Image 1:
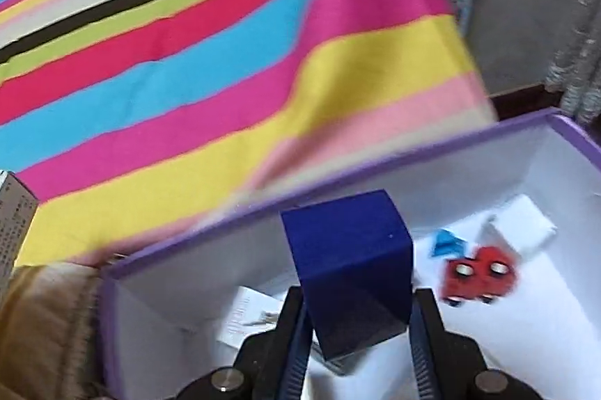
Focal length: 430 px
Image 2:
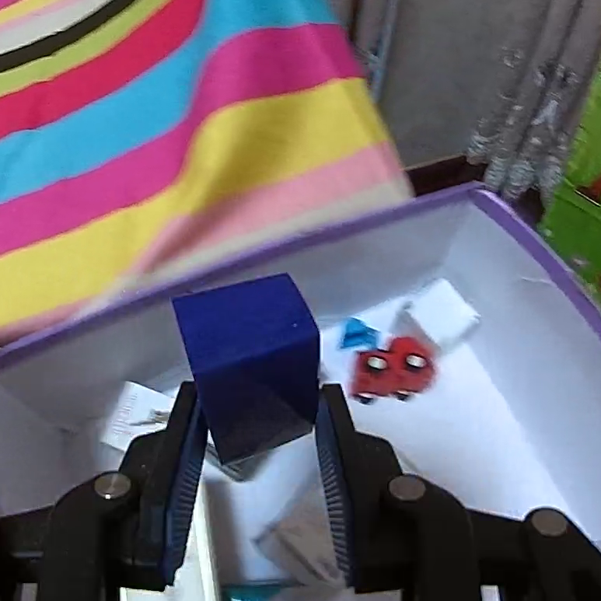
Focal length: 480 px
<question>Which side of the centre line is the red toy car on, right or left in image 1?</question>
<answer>right</answer>
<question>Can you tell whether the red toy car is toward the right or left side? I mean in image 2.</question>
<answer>right</answer>
